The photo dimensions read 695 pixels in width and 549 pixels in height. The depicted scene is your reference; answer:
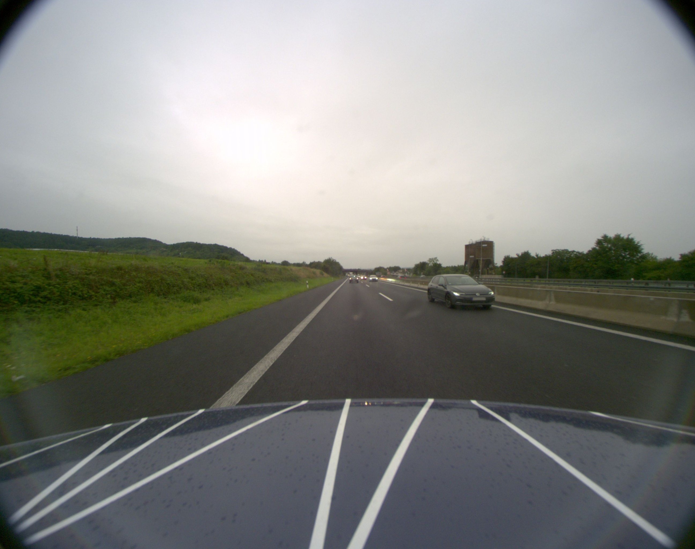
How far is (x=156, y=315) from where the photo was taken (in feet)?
32.8

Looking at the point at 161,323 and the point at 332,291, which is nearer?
the point at 161,323

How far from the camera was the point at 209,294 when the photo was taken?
51.8ft

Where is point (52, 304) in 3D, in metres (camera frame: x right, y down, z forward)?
(-9.54, 0.97, 7.92)

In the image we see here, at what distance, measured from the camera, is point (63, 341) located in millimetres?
6545

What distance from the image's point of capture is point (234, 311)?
11.6 m

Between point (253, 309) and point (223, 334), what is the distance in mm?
5477

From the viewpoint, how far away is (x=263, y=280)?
2657 centimetres

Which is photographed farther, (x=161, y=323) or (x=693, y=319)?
(x=161, y=323)

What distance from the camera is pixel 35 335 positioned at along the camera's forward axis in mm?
6505

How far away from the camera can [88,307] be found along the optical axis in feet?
29.2

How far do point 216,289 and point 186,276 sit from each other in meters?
2.12

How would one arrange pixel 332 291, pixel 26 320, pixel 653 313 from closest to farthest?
pixel 653 313 < pixel 26 320 < pixel 332 291

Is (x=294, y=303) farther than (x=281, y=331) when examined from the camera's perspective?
Yes

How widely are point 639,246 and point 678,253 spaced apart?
64.9 feet

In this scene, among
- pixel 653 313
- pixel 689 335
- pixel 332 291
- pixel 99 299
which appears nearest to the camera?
pixel 689 335

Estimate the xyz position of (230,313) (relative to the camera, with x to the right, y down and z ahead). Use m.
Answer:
(-5.40, 1.81, 11.25)

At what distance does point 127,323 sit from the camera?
8654 millimetres

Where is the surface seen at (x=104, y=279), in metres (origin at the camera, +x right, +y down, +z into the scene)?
(-10.47, 0.23, 10.56)

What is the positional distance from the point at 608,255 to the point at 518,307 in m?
71.9

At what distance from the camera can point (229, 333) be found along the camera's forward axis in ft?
24.8

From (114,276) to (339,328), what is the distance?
36.1 ft

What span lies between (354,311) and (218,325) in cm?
557
